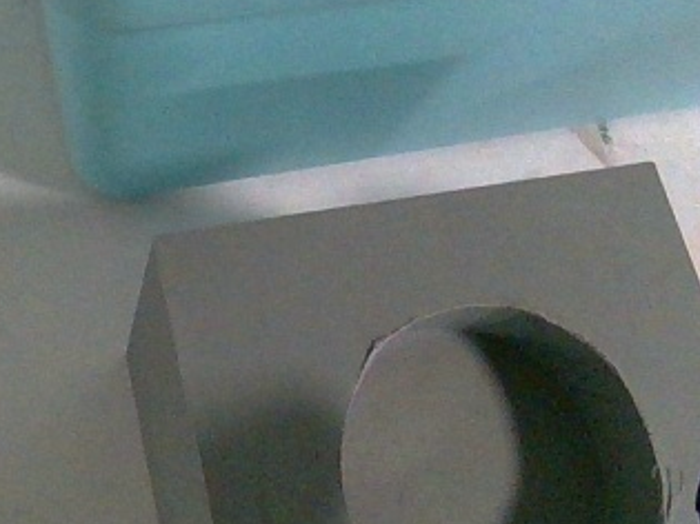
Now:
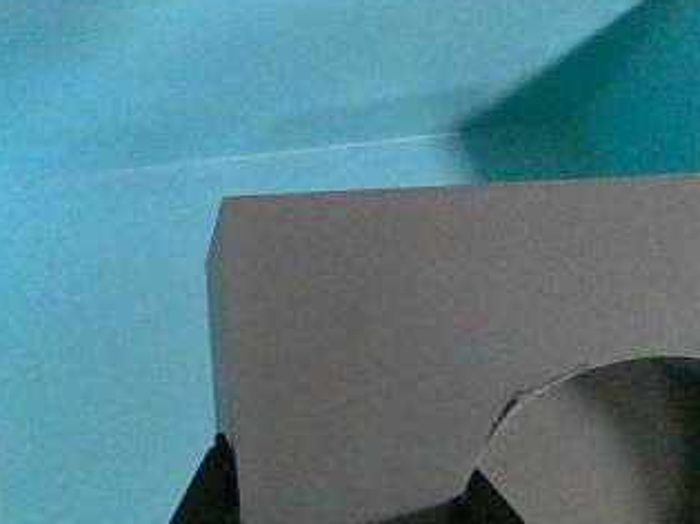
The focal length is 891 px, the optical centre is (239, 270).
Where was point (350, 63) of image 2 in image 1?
out of view
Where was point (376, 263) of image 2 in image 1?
moved
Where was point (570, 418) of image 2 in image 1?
moved
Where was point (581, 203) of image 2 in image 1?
moved
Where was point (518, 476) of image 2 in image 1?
moved
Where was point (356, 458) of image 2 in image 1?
moved
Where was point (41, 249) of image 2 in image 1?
out of view
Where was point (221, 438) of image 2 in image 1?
on the gripper
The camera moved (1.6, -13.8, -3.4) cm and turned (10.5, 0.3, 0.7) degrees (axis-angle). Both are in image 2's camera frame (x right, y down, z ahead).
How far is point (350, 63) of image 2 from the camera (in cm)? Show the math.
Same point in image 1: out of view, so can't triangulate
Estimated depth ≈ 34.8 cm
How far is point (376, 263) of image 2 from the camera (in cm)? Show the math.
Same point in image 1: it moved, so can't triangulate
Estimated depth ≈ 8.8 cm
